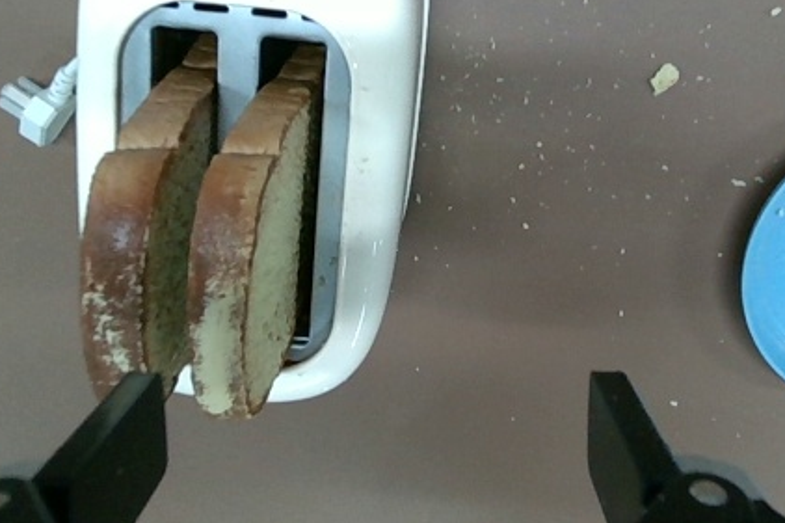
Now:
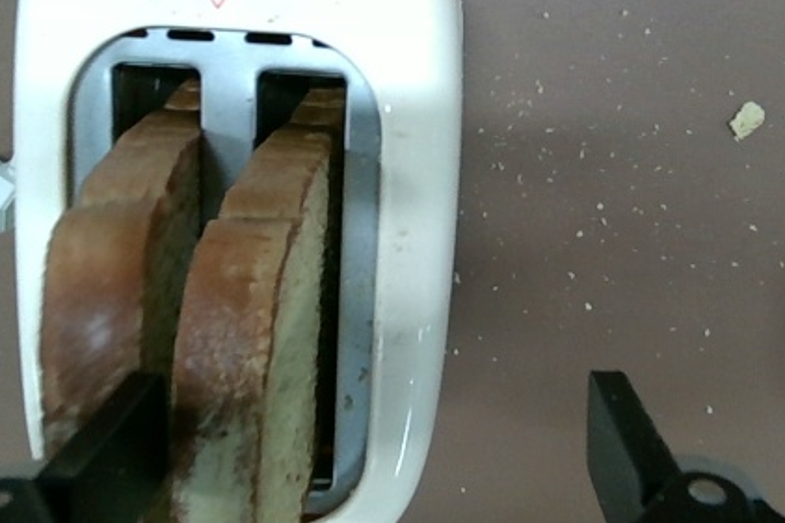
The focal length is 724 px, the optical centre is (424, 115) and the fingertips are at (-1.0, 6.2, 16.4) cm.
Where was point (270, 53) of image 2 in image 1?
[270, 23]
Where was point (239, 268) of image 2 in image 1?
[233, 189]
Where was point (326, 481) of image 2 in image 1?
[304, 338]
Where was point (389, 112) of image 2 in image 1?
[357, 71]
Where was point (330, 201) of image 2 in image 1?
[307, 139]
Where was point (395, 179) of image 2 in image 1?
[359, 121]
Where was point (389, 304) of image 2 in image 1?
[352, 211]
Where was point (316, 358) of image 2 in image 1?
[295, 255]
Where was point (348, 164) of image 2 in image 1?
[326, 109]
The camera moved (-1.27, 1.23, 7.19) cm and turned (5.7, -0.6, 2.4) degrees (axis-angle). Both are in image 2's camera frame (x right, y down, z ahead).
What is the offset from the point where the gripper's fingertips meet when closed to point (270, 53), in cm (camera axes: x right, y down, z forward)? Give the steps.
Same point in image 1: (270, 23)
Lens distortion: small
Corrected for the turn = (270, 23) rotated by (-5.7, 0.6, -2.4) degrees = (277, 102)
Shift in y = 102 - 53 = 49 px
Pixels from centre = 102 - 115 = -13 px
Depth = (focal length · move down - pixels from centre · move ahead) / shift = (724 · 1.23 - (-13) · 7.19) / 49 = (890.52 - (-93.47)) / 49 = 983.99 / 49 = 20.1 cm
Right of the camera = (x - centre x) · depth / focal length = (270 - 424) · 20.1 / 724 = -4.3 cm
Down from the camera = (y - centre y) · depth / focal length = (53 - 115) · 20.1 / 724 = -1.7 cm
From the fingertips = (right, down, depth) - fingertips = (-4.3, -1.7, 20.1) - (-1.0, 6.2, 16.4) = (-3.3, -7.9, 3.7) cm
Would closing now pinch that exact spot? no
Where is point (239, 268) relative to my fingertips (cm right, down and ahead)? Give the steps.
Same point in image 1: (233, 189)
Lens distortion: small
Corrected for the turn = (233, 189) rotated by (-5.7, 0.6, -2.4) degrees = (243, 270)
Shift in x = 243 - 239 = 4 px, too small to triangulate
Depth by eye ≈ 14.7 cm
Right of the camera = (x - centre x) · depth / focal length = (239 - 424) · 14.7 / 724 = -3.8 cm
Down from the camera = (y - centre y) · depth / focal length = (268 - 115) · 14.7 / 724 = 3.1 cm
From the fingertips = (right, down, depth) - fingertips = (-3.8, 3.1, 14.7) - (-1.0, 6.2, 16.4) = (-2.8, -3.1, -1.7) cm
Would closing now pinch that exact spot? no
